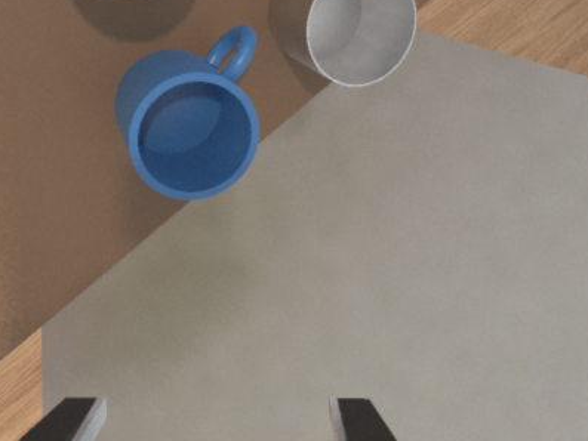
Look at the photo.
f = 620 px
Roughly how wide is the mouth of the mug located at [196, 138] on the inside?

~7 cm

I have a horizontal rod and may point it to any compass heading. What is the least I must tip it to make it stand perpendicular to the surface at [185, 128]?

~90 deg

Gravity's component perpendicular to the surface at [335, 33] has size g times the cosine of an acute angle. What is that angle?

~0 deg

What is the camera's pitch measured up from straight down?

~34 deg

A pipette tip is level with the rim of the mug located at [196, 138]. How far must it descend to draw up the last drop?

~7 cm

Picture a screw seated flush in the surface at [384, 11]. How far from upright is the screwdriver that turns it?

~89 deg

